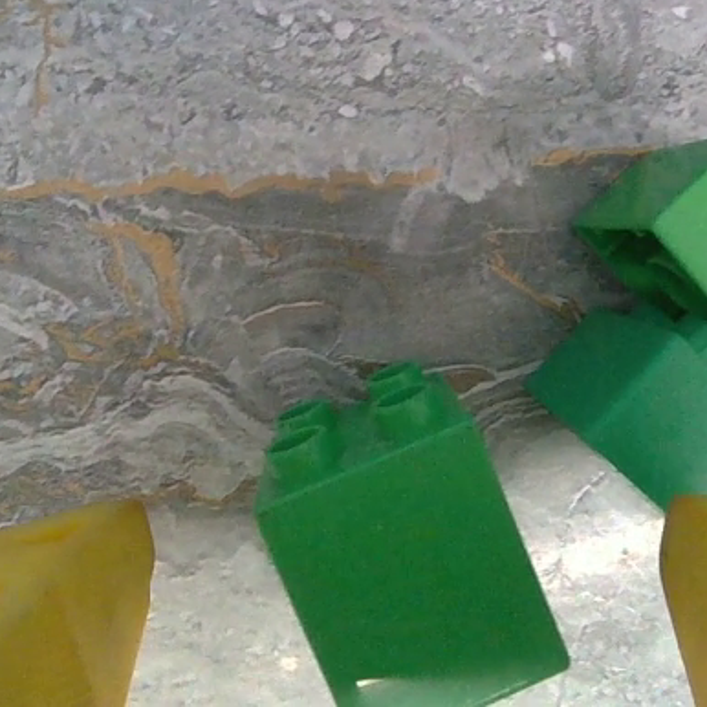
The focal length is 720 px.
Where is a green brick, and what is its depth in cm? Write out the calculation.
Pixel: (413, 552)
Edge pixels: (290, 597), (507, 507)
Apparent size = sqrt((507 - 290)^2 + (597 - 507)^2) = 235 px
Physical size ≈ 3.1 cm
Distance = focal length * physical size / apparent size = 720 * 3.1 / 235 = 9.5 cm
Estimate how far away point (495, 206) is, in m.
0.125
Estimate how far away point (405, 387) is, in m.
0.107
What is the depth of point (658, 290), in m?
0.118
